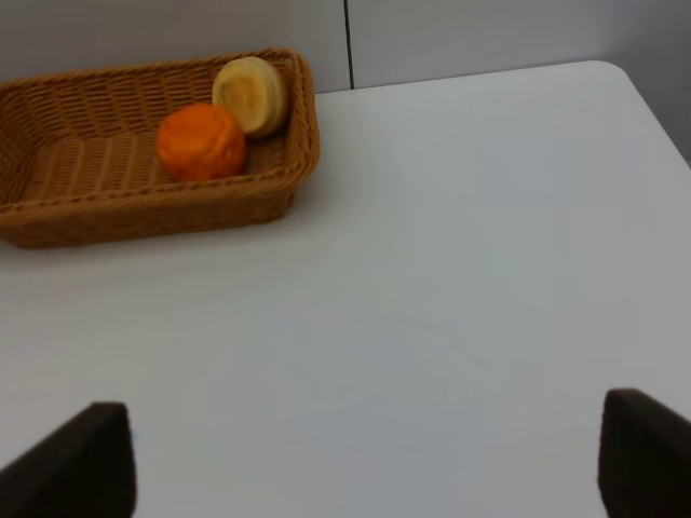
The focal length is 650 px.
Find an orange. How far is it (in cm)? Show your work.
Pixel: (200, 142)
Edge pixels: (157, 147), (244, 136)
Size in pixels = √((244 − 157)² + (147 − 136)²) = 88 px
Actual size ≈ 7.1 cm
Depth = focal length × actual size / size in pixels = 650 × 7.1 / 88 = 52.4 cm
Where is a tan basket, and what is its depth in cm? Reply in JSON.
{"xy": [82, 178], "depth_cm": 59.1}
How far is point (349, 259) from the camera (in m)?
0.513
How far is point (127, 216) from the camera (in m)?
0.506
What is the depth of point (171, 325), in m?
0.479
